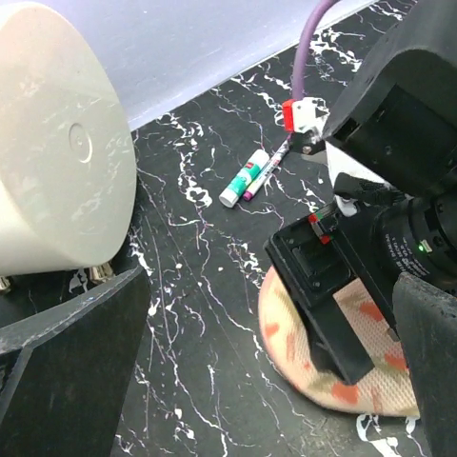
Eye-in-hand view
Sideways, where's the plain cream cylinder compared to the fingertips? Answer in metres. left 0.191 meters
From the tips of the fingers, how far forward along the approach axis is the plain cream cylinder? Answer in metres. ~0.148 meters
